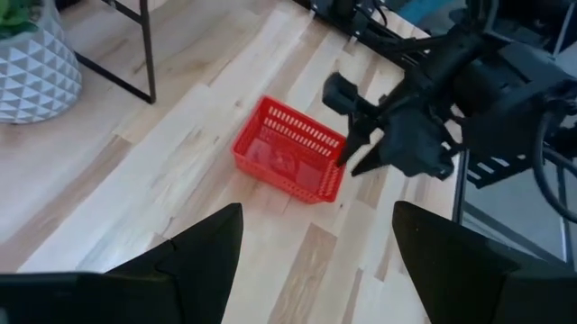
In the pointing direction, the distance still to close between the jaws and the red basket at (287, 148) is thirty-five centimetres.
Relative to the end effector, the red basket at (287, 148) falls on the left.
